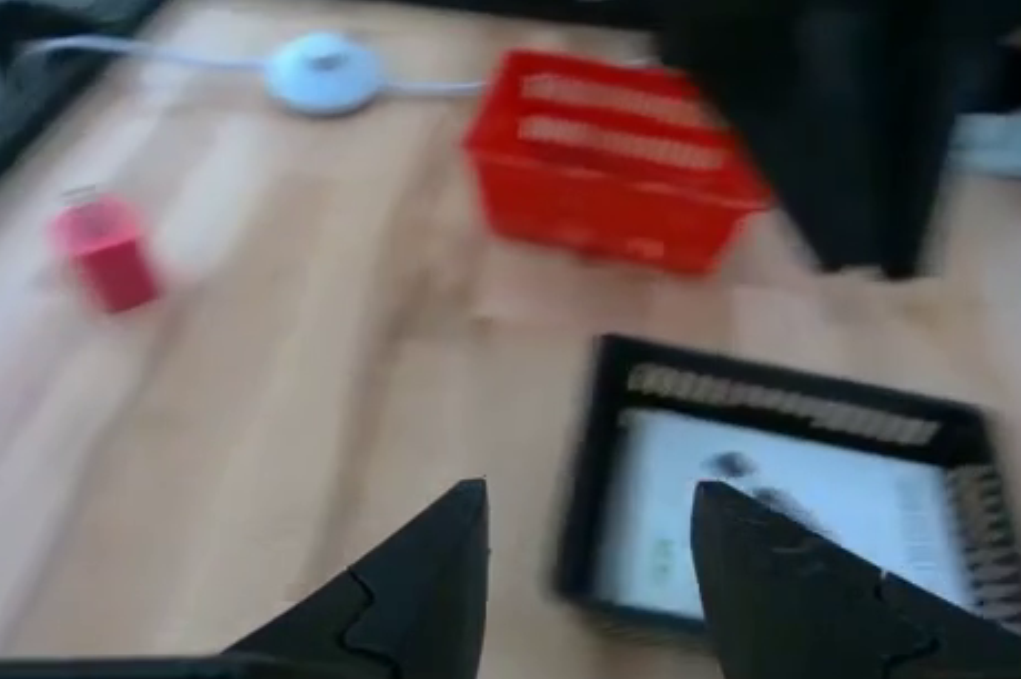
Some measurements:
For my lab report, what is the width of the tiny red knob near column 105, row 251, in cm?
3.2 centimeters.
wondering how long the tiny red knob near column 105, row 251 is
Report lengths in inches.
2.0 inches.
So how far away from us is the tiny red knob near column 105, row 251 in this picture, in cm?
31.9 centimeters.
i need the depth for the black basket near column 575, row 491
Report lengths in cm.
24.6 centimeters.
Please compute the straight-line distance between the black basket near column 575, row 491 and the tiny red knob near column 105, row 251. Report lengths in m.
0.238 meters.
